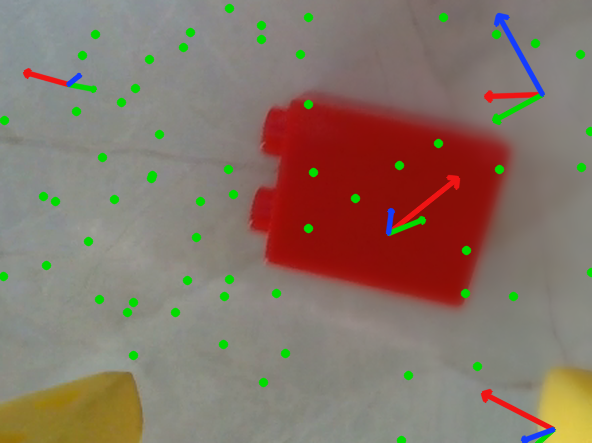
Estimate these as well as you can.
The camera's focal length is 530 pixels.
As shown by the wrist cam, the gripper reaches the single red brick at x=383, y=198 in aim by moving up.
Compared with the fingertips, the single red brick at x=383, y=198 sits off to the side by 0.8 centimeters to the right.
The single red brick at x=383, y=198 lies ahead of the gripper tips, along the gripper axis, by 1.5 centimeters.
